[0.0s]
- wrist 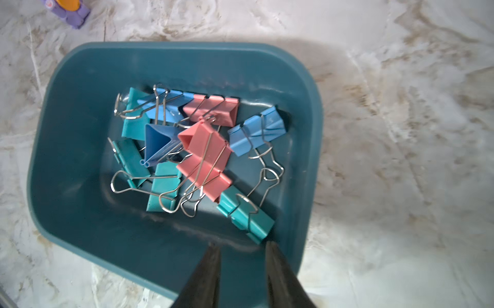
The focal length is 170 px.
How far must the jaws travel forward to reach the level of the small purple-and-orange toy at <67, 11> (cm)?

About 22.5 cm.

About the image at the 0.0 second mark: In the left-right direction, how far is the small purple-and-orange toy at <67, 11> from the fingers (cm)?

Maybe 24.2 cm to the left.

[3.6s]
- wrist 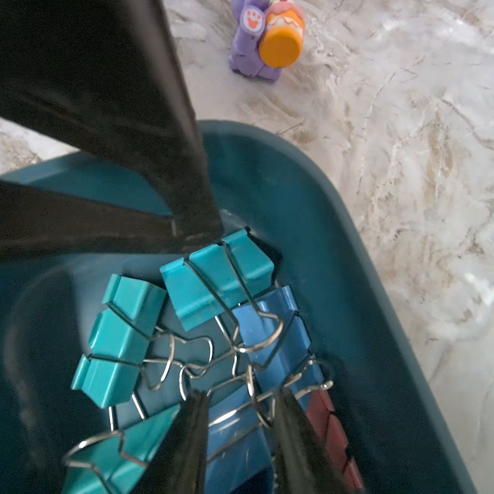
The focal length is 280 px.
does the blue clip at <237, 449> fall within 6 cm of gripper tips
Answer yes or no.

yes

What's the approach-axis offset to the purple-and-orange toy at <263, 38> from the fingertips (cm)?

Still 12.6 cm.

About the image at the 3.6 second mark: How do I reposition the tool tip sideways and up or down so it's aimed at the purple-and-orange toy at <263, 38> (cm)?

1.1 cm to the right and 11.5 cm up in the gripper frame.

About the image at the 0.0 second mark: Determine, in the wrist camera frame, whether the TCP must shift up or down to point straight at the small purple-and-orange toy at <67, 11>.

In the picture, up.

